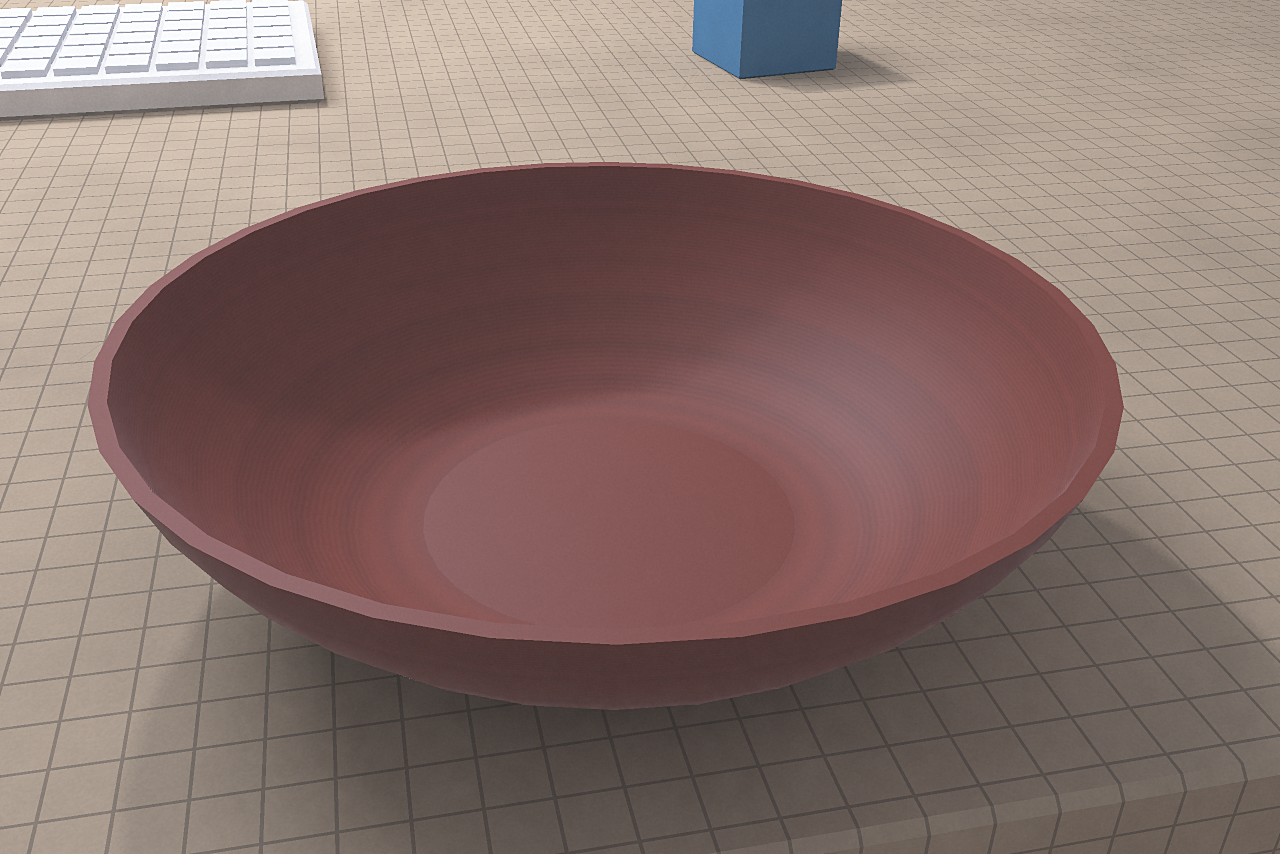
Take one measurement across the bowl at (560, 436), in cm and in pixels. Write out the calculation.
Real size ≈ 16.5 cm
Opposite edges: (95, 436), (1117, 436)
Size in pixels = 1117 - 95 = 1022 px
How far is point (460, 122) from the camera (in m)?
0.502
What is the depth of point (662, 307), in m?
0.315
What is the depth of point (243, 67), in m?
0.513
